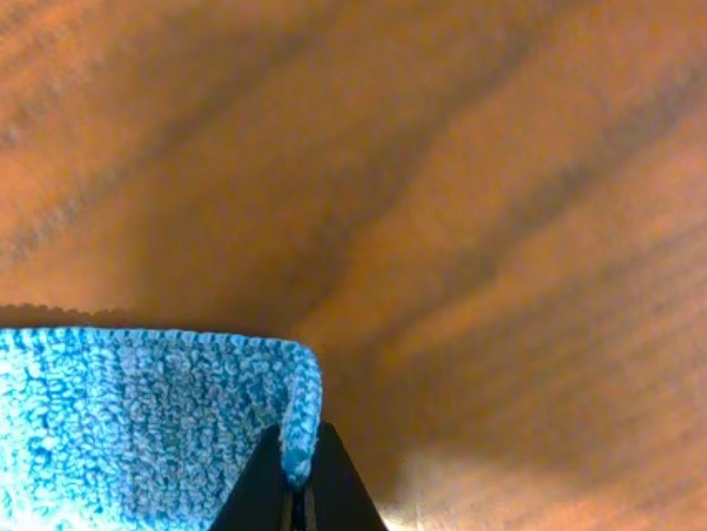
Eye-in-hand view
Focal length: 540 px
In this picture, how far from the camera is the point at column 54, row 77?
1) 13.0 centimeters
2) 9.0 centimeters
2
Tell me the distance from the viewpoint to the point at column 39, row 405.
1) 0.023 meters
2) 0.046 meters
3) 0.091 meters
3
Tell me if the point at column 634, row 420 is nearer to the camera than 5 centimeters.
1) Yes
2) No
2
